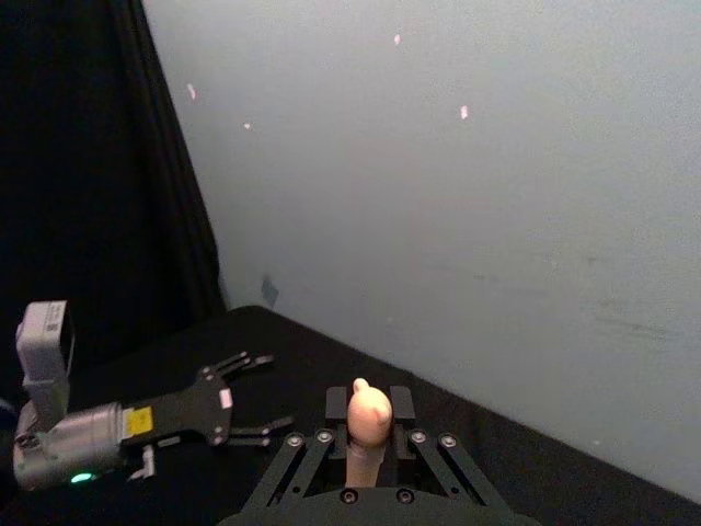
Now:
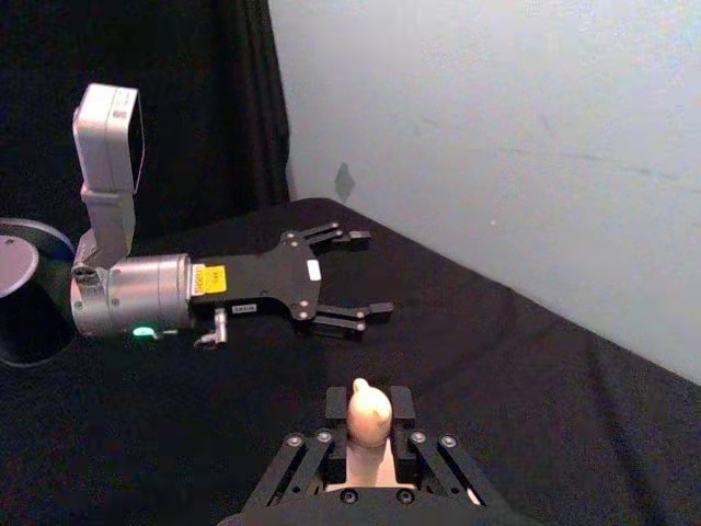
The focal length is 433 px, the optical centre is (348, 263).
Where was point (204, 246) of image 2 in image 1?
[141, 369]
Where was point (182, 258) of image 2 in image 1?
[112, 407]
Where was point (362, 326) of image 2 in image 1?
[266, 441]
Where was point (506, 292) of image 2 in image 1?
[408, 376]
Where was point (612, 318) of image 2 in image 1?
[488, 390]
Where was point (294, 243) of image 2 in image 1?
[209, 377]
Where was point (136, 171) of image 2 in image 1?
[67, 359]
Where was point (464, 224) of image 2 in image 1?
[368, 321]
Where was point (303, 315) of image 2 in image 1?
[218, 440]
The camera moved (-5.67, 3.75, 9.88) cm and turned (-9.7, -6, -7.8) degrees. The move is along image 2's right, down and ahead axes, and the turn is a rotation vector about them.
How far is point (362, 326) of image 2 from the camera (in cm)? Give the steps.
In image 1: (266, 441)
Lens distortion: small
Corrected for the turn = (266, 441) rotated by (9.7, 6, 7.8) degrees = (298, 349)
Disparity in x = 298 - 362 = -64 px
Pixels from centre = 298 - 348 = -50 px
Depth = (focal length · move right - pixels from centre · move ahead) / disparity = (433 · (-5.67) - (-50) · 9.88) / (-64) = (-2455.11 - (-494)) / (-64) = -1961.11 / (-64) = 30.6 cm
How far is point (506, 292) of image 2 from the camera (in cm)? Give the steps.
In image 1: (408, 376)
Lens distortion: small
Corrected for the turn = (408, 376) rotated by (9.7, 6, 7.8) degrees = (442, 312)
Disparity in x = 442 - 506 = -64 px
Pixels from centre = 442 - 348 = 94 px
Depth = (focal length · move right - pixels from centre · move ahead) / disparity = (433 · (-5.67) - 94 · 9.88) / (-64) = (-2455.11 - 928.72) / (-64) = -3383.83 / (-64) = 52.9 cm
